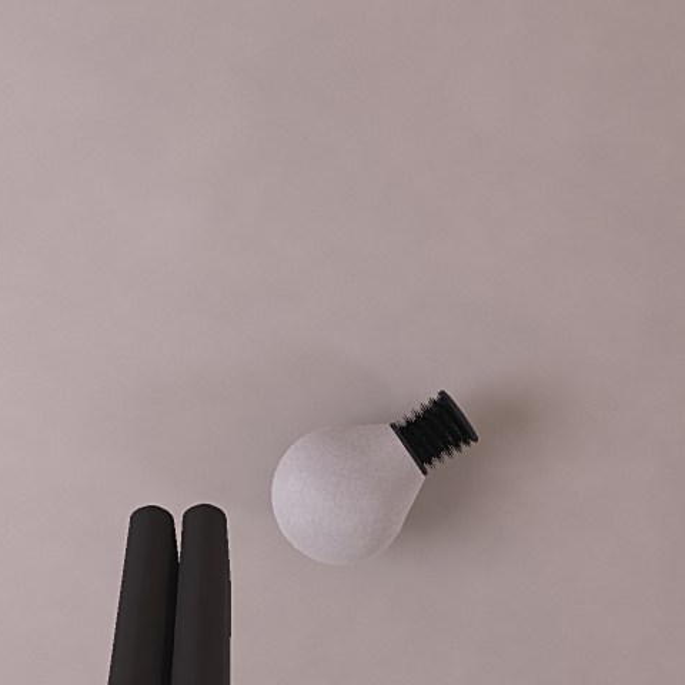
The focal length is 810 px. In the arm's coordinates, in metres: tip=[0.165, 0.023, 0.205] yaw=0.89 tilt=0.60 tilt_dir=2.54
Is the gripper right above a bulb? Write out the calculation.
Bulb: pixel (361, 481)
Where the gripper would land if lowered vertically: (245, 410)
Gap right in the picture ≈ 0.031 m
Gap up in the picture ≈ -0.014 m
Picture right, in the arm's axes = (cos(yaw), sin(yaw)) = (cos(0.89), sin(0.89)) = (0.629, 0.777)
Picture up, in the arm's axes = (-sin(yaw), cos(yaw)) = (-0.777, 0.629)
Move = gap right · picture right + gap up · picture up = 0.031 · (0.629, 0.777) + (-0.014) · (-0.777, 0.629) = (0.030, 0.015) m
Goal = tip + move = (0.165, 0.023) + (0.030, 0.015) = (0.195, 0.038) m
Distance to move = √(0.030² + 0.015²) = 0.034 m
Lined up (within 0.02 m)? 0.034 ≥ 0.02, so no
